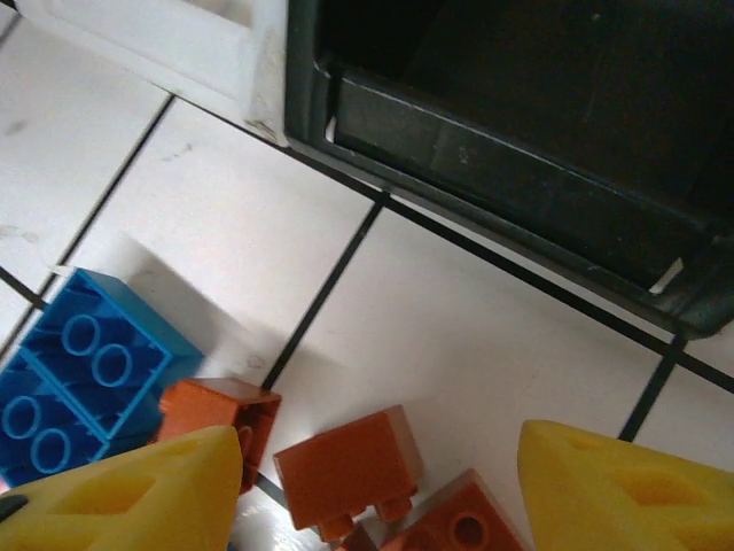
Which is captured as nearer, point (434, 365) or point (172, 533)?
point (172, 533)

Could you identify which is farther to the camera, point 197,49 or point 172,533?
point 197,49

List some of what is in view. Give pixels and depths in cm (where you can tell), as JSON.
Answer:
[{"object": "big blue brick", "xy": [80, 366], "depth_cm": 14.7}, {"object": "black tray", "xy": [517, 126]}]

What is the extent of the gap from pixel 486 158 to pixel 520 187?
10 millimetres

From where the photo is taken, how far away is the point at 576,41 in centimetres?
14.9

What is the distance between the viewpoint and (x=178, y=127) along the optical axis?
0.18 metres

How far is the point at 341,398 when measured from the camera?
5.74 inches

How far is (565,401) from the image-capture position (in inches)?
5.20

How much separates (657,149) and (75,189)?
8.40 inches

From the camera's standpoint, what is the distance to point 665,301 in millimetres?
100

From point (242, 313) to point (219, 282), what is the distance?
15 mm

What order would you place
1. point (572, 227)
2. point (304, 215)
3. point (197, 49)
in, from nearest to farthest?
point (572, 227)
point (197, 49)
point (304, 215)

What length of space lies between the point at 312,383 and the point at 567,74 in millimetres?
131

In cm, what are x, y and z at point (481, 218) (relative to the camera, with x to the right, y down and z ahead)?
(2.9, -1.6, 11.4)

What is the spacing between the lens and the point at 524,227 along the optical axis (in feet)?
0.36

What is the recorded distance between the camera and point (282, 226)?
162 millimetres

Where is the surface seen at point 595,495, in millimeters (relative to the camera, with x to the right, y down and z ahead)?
(32, 30, 62)

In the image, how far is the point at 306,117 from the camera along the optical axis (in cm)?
12.3
